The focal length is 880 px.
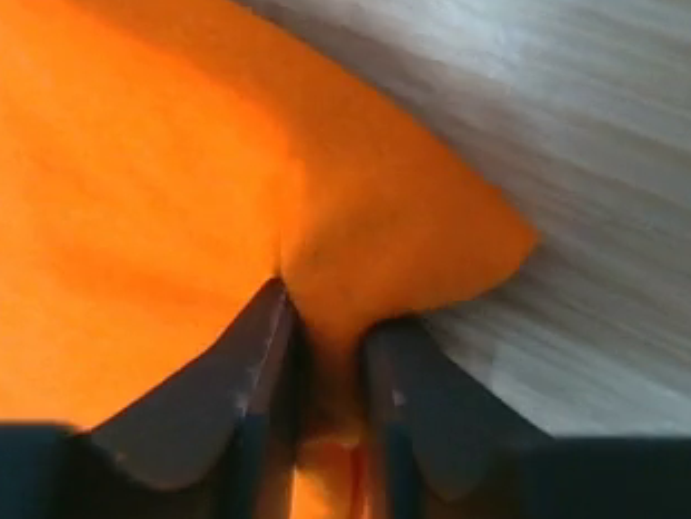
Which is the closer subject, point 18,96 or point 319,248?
point 319,248

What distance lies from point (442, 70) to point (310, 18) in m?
0.025

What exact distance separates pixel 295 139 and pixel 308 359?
0.109ft

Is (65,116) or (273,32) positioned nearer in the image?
(273,32)

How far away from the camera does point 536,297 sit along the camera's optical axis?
13.4 cm

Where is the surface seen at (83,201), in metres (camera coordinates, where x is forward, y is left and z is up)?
(0.170, 0.051, 0.011)

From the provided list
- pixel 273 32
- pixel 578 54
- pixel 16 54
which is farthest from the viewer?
pixel 16 54

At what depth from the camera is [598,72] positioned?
0.112m

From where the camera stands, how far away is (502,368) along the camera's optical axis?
144 millimetres

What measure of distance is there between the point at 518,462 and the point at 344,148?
0.096 metres

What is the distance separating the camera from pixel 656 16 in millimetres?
105

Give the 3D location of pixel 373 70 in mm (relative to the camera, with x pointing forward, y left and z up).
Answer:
(134, -4, 29)

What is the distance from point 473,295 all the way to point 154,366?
0.080 meters

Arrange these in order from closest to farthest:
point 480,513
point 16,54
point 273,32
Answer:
point 480,513
point 273,32
point 16,54

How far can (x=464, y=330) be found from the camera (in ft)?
0.477

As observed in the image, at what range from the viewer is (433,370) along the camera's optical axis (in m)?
0.101

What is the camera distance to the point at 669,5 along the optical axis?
0.103m

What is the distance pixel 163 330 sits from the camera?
17.4 cm

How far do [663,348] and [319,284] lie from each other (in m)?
0.050

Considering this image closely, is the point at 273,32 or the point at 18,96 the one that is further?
the point at 18,96

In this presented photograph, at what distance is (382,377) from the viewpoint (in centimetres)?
10.3

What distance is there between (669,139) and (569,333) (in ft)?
0.116

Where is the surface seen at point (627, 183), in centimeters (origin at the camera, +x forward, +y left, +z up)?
(11.7, -3.8, 1.0)
